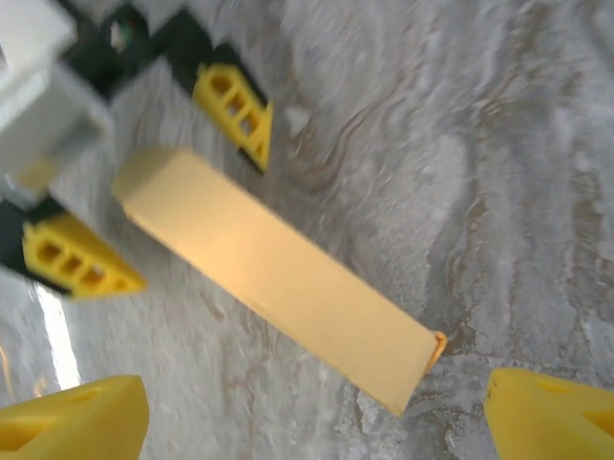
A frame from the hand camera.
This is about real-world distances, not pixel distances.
| the point at [358, 380] ↔ the point at [2, 349] distance | 23 cm |
| the point at [519, 452] distance from viewpoint | 8 cm |
| the point at [14, 303] to the point at [605, 193] straight line | 44 cm |
